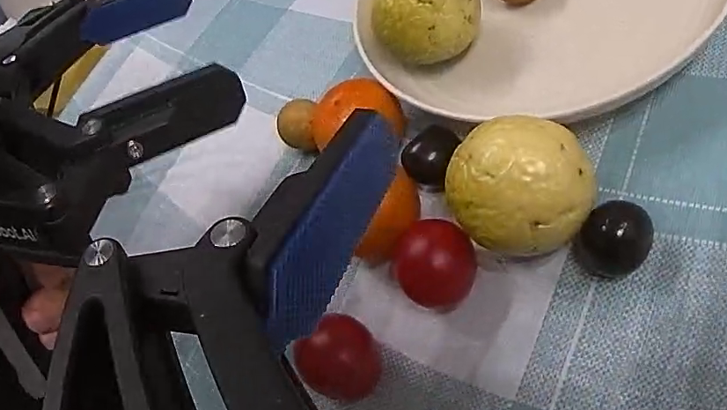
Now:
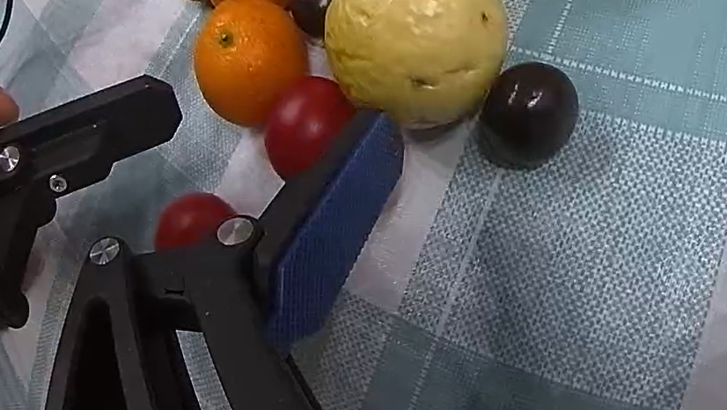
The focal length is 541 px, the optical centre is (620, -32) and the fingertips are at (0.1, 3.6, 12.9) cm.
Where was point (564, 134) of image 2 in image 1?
[644, 252]
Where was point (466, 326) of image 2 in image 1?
[574, 403]
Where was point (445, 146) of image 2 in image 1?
[547, 267]
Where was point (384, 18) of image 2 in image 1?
[506, 177]
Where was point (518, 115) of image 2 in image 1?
[609, 242]
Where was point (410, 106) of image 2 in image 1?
[527, 241]
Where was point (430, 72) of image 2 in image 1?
[545, 216]
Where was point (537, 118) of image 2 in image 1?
[623, 243]
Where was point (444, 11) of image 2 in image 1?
[553, 170]
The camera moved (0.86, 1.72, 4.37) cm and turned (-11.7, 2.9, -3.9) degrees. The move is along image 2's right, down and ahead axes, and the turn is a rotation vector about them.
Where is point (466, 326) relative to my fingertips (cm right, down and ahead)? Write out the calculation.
Same point in image 1: (574, 403)
Lens distortion: too large to triangulate
Estimated depth ~ 11.2 cm
Right of the camera ~ -3.9 cm
Down from the camera ~ 9.1 cm
Offset = (right, down, depth) - fingertips = (-3.9, 9.1, 11.2) - (0.1, 3.6, 12.9) = (-4.0, 5.5, -1.7) cm
Would closing now pinch that exact spot? no
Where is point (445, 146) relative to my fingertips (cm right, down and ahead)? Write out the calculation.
Same point in image 1: (547, 267)
Lens distortion: large, but it mostly cancels out here
Without the rotation = (547, 267) rotated by (11.7, -2.9, 3.9) degrees = (511, 132)
Disparity in x = 511 - 445 = 66 px
Pixels from centre = 511 - 620 = -109 px
Depth = (focal length * move right - pixels from centre * move ahead) / disparity = (541 * 0.86 - (-109) * 4.37) / 66 = (465.26 - (-476.33)) / 66 = 941.59 / 66 = 14.3 cm
Right of the camera ~ -5.0 cm
Down from the camera ~ 5.1 cm
Offset = (right, down, depth) - fingertips = (-5.0, 5.1, 14.3) - (0.1, 3.6, 12.9) = (-5.1, 1.5, 1.4) cm
Would closing now pinch that exact spot? no
